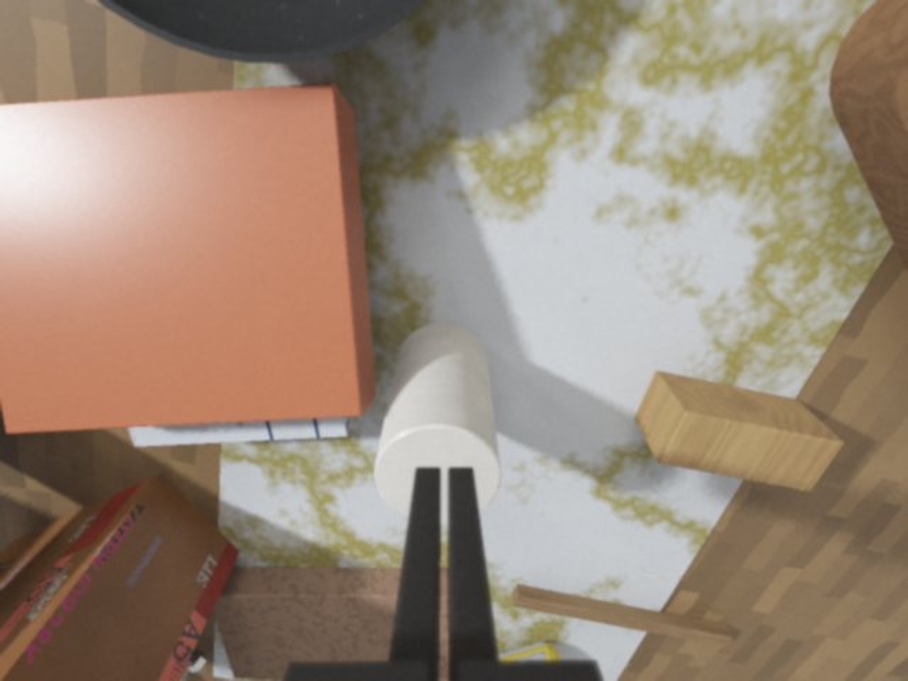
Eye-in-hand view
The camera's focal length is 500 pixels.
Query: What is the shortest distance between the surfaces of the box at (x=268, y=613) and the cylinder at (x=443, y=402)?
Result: 108 mm
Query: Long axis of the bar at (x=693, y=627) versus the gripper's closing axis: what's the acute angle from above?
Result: 15 degrees
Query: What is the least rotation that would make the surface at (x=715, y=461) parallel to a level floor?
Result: 0 degrees
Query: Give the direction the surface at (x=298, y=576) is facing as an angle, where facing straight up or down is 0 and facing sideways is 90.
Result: 90 degrees
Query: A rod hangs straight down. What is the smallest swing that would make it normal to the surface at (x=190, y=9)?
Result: 49 degrees
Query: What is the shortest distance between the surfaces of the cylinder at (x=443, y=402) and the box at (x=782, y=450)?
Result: 72 mm
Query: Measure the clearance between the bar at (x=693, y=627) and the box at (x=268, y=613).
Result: 35 mm
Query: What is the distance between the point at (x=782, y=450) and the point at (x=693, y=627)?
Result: 151 mm
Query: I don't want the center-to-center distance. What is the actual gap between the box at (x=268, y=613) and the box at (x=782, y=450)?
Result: 130 mm
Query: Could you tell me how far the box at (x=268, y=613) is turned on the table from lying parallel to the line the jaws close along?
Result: 0 degrees
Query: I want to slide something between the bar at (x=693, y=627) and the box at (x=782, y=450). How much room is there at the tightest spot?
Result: 121 mm
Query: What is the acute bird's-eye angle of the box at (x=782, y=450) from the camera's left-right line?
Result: 13 degrees
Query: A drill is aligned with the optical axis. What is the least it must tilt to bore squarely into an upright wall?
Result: 64 degrees
